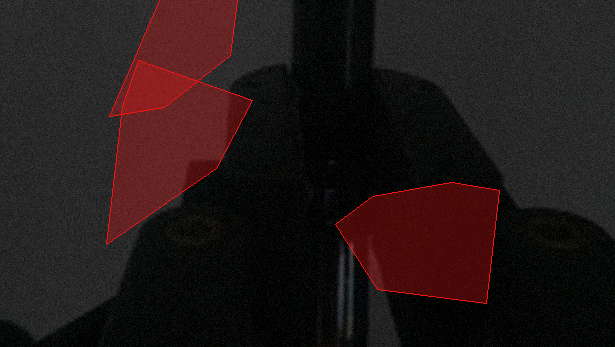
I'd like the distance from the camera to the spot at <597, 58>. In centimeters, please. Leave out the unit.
21.0
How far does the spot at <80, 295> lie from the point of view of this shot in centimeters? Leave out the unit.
16.3
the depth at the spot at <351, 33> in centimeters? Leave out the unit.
9.0
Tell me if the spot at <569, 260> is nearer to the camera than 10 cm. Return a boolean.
True
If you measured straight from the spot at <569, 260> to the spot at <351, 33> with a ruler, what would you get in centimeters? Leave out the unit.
3.9
